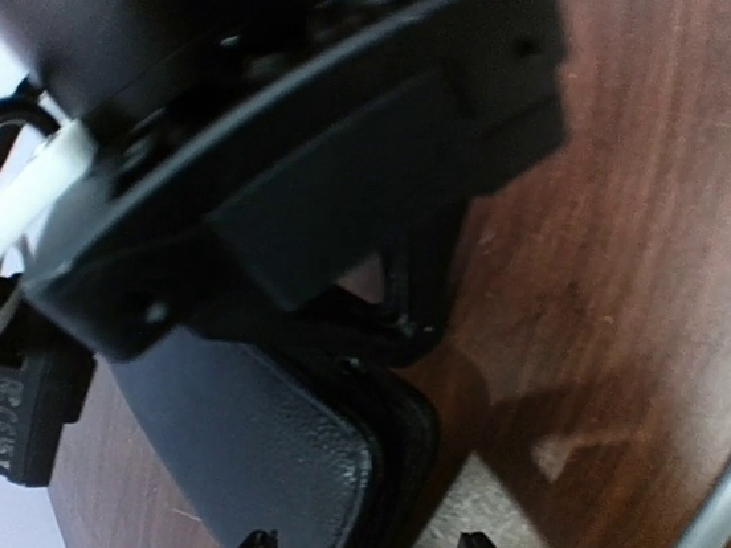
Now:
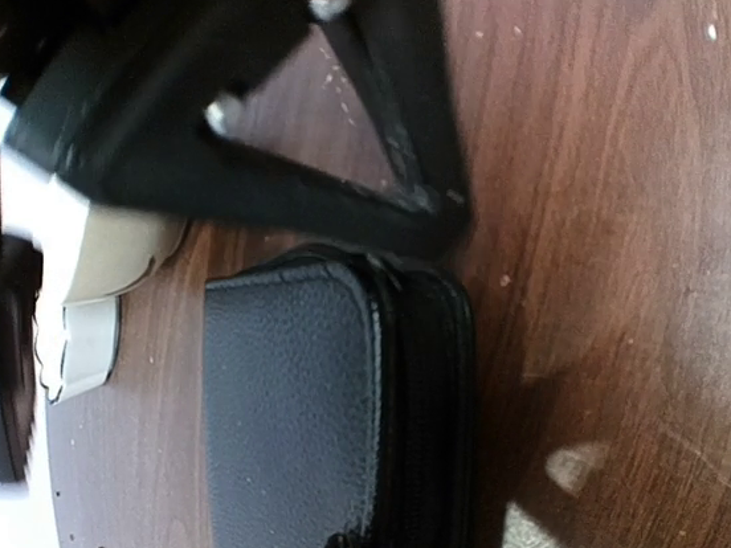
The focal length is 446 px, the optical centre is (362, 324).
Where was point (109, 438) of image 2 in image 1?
hidden
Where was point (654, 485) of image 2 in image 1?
[592, 177]
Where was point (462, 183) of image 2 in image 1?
moved
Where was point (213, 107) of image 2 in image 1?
moved
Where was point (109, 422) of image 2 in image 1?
hidden
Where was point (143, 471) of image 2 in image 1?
hidden
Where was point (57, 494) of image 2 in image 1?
hidden
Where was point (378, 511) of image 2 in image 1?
moved
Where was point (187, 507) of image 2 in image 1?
hidden
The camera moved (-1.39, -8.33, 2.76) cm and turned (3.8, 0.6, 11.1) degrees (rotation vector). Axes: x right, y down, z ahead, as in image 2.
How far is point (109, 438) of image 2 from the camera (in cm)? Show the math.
Match in image 1: hidden, so can't triangulate
Estimated depth ≈ 31.1 cm
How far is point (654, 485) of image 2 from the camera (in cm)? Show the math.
Match in image 1: (592, 177)
Lens distortion: too large to triangulate
Estimated depth ≈ 8.5 cm
